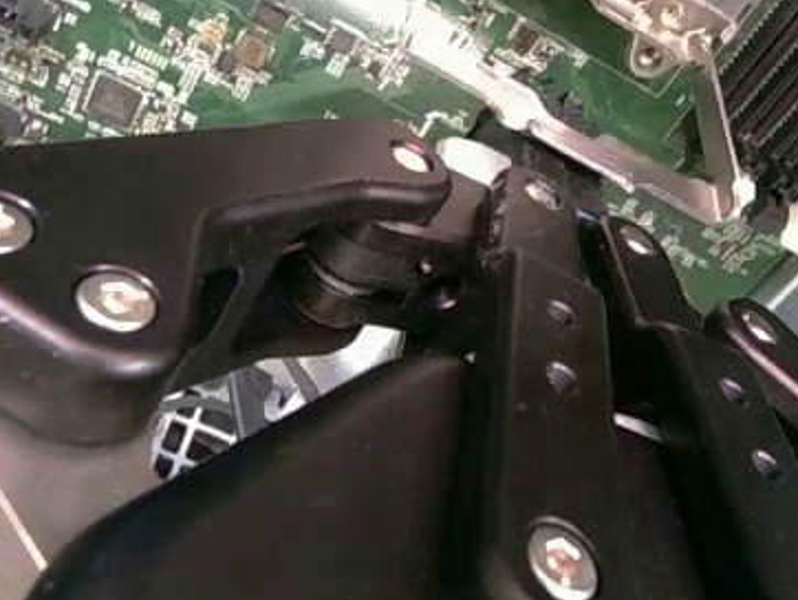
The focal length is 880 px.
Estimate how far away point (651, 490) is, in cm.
8.4
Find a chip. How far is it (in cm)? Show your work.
Pixel: (111, 102)
Edges: (88, 90), (135, 114)
Apparent size = sqrt((135 - 88)**2 + (114 - 90)**2) = 53 px
True size ~ 1.2 cm
Distance = focal length * true size / apparent size = 880 * 1.2 / 53 = 19.9 cm
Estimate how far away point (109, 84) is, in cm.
20.2
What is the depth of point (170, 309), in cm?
7.1
